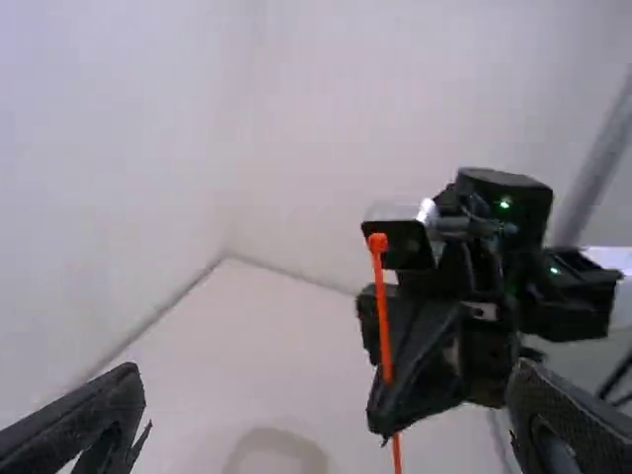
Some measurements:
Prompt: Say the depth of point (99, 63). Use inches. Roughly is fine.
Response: Maybe 19 in.

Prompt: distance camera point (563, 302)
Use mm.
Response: It's about 293 mm away.

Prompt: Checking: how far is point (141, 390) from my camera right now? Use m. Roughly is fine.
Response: I'd estimate 0.09 m.

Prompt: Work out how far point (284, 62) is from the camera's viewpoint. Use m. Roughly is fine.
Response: Looks like 0.86 m.

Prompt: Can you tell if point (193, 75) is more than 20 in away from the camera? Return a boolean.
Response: True

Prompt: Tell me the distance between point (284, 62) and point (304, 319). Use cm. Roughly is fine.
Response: It's about 58 cm.

